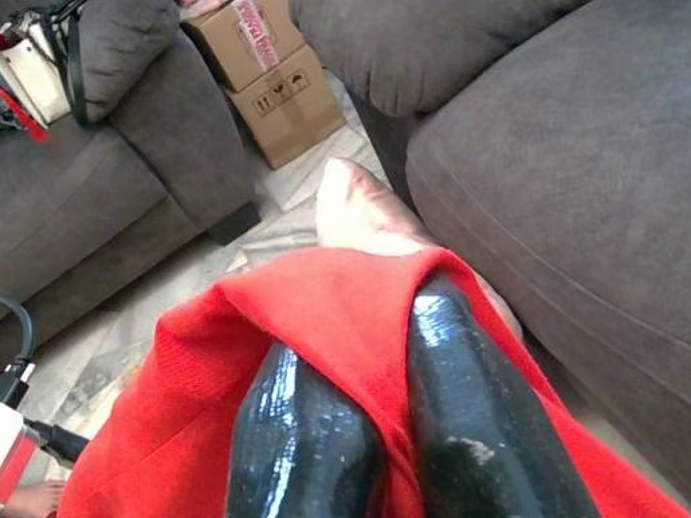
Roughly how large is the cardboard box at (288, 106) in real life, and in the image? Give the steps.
Actual size ≈ 23.0 cm
Endpoints: (250, 129), (327, 85)
Apparent size = sqrt((327 - 250)^2 + (129 - 85)^2) = 89 px
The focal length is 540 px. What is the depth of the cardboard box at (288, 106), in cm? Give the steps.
Depth = focal length * actual size / apparent size = 540 * 23.0 / 89 = 139.6 cm
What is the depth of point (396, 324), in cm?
6.6
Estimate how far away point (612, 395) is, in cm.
47.4
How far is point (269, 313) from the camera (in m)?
0.068
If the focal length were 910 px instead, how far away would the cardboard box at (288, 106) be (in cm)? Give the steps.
Depth = focal length * actual size / apparent size = 910 * 23.0 / 89 = 235.2 cm
